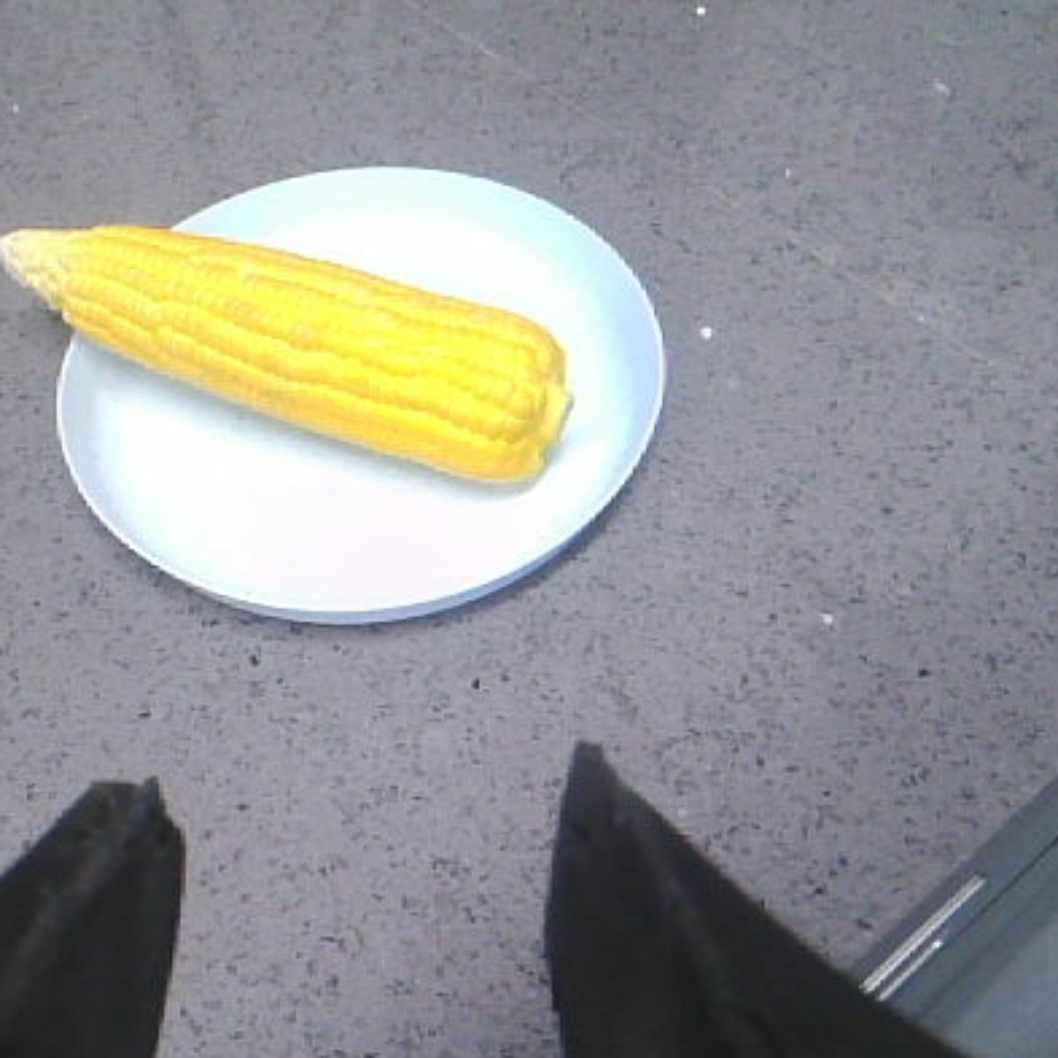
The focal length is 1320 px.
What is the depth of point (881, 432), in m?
0.391
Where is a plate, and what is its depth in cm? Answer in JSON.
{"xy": [270, 515], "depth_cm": 38.5}
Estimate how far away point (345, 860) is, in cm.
32.6
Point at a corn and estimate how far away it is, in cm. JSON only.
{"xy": [367, 359], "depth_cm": 36.0}
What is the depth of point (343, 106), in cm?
50.9
